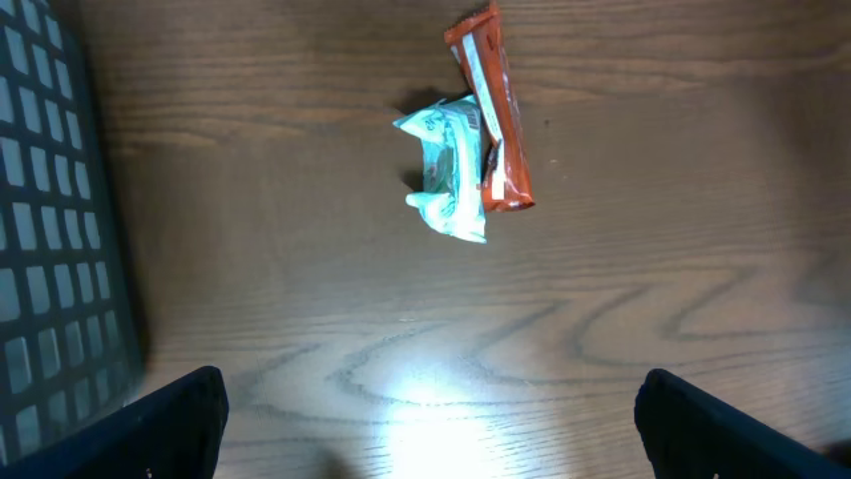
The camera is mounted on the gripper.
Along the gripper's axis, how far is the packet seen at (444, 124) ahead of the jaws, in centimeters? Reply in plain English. Looking down the gripper's axis, the fingertips are behind the packet seen at (444, 124) by 27.1 centimetres.
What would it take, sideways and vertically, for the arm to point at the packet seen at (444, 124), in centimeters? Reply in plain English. Before approaching the packet seen at (444, 124), the arm must first move 1.3 centimetres to the right and 0.5 centimetres up.
